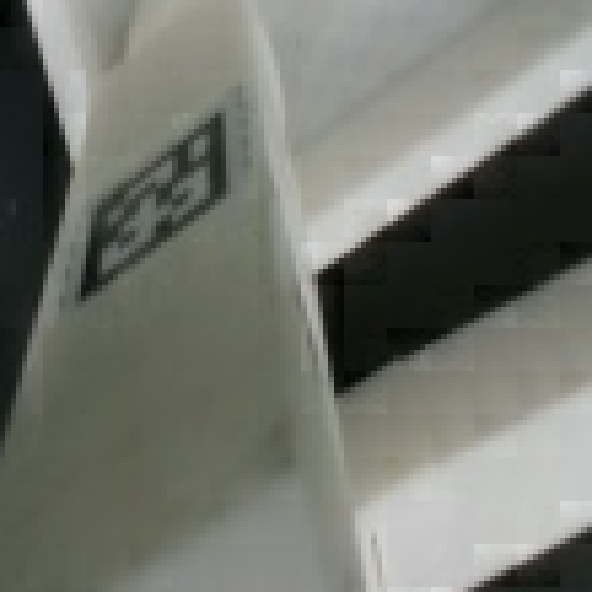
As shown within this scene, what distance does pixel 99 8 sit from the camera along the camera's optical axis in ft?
0.61

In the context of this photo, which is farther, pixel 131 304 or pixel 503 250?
pixel 503 250

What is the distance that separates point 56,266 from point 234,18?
1.65 inches

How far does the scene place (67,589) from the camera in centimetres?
6.8

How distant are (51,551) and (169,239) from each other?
0.111 feet

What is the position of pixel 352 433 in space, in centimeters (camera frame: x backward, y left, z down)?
(-21.0, -1.4, 1.9)

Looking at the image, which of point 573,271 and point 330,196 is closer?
point 330,196

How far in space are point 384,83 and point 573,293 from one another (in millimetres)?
54

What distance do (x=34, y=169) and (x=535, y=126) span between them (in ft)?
0.39

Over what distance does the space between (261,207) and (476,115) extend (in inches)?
4.28

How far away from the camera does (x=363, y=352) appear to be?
0.22 m

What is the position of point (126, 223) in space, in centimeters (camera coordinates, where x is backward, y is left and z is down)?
(-11.2, 2.3, -0.5)

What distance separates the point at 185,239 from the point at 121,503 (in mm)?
31

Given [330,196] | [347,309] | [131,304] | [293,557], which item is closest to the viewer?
[293,557]

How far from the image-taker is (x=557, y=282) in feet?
0.71

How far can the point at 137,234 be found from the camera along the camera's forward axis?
0.11m

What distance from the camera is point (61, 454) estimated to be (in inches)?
3.23

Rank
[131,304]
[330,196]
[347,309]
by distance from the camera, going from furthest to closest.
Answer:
[347,309], [330,196], [131,304]

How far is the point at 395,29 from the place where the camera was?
0.20 m

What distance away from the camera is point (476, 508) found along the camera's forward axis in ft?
0.65

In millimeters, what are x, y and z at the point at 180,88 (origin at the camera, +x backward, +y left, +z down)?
(-135, 19, -19)

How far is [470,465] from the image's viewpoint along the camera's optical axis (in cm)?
19.6

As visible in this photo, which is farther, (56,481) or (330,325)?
(330,325)
